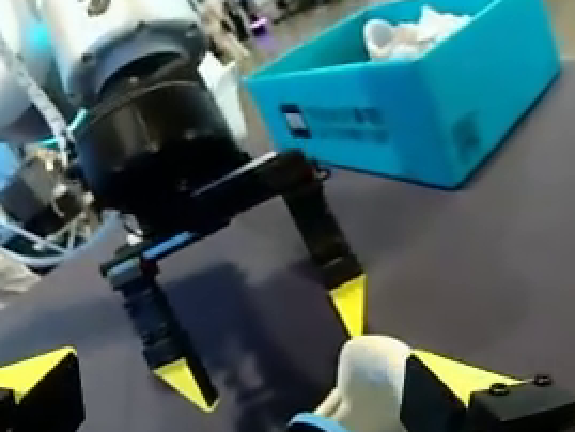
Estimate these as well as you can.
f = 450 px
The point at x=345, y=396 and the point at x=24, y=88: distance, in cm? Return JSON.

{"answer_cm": 26.0}

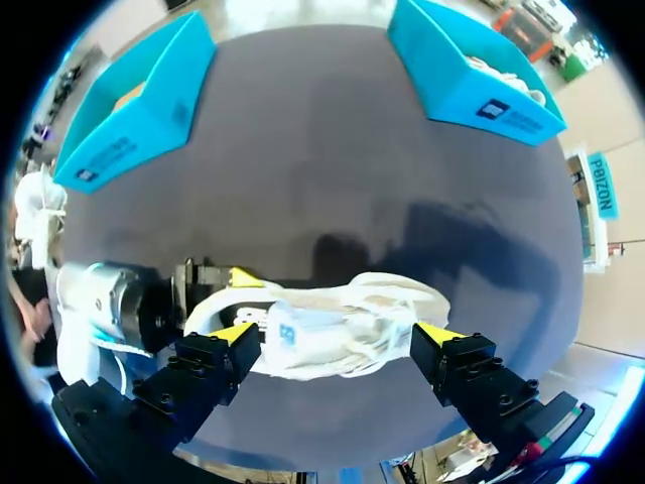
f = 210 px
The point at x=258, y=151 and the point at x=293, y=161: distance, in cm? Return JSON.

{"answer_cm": 5.6}

